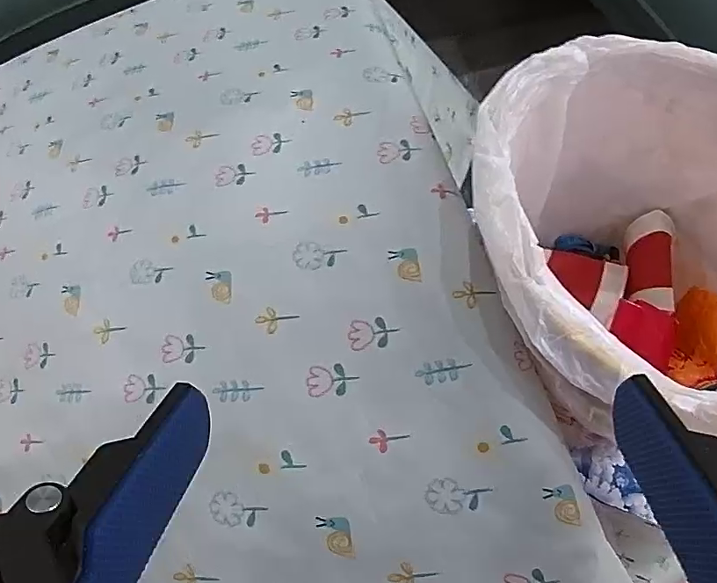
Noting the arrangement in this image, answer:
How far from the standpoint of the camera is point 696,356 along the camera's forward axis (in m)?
0.358

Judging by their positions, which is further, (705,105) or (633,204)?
(633,204)

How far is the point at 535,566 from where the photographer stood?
20.0cm

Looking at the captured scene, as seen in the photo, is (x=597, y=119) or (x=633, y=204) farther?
(x=633, y=204)

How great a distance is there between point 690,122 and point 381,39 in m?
0.230

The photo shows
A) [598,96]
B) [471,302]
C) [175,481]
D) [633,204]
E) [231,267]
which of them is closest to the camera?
[175,481]

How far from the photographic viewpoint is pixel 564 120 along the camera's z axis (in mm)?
310

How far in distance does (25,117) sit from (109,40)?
0.101 m

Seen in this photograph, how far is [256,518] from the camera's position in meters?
0.225

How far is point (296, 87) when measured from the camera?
0.335 meters

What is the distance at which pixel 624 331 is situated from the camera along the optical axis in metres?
0.349

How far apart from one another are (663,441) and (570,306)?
142 mm

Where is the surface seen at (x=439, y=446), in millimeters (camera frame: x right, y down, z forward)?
(34, 68, 229)

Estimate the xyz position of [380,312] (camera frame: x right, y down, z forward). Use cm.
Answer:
(1.1, 1.0, 26.0)

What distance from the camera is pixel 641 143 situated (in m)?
0.352

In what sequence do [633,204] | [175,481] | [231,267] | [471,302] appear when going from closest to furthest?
[175,481], [471,302], [231,267], [633,204]

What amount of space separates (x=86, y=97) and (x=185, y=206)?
0.539 feet

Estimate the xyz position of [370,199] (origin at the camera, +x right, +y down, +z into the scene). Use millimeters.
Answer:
(6, -49, 288)

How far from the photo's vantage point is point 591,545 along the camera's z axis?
0.200m

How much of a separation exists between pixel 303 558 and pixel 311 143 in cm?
22.5

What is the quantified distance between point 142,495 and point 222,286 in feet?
0.663

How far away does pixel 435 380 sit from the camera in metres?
0.242

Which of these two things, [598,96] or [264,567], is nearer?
[264,567]
